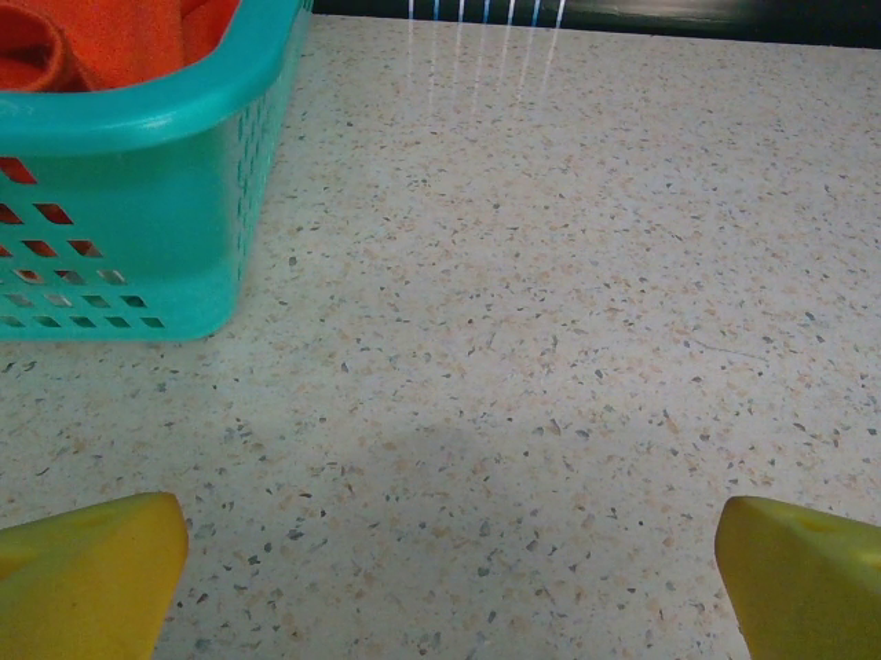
Query: the move, not forward, that aims the claw at the teal basket @ (153, 116)?
Options: left 50 millimetres, then down 64 millimetres | right 50 millimetres, then up 64 millimetres | left 50 millimetres, then up 64 millimetres | right 50 millimetres, then down 64 millimetres
Result: left 50 millimetres, then up 64 millimetres
Query: How much more must the gripper move forward for its fingers to be level with the teal basket @ (153, 116)?
Options: 52 millimetres | 100 millimetres | 194 millimetres | 27 millimetres
Result: 27 millimetres
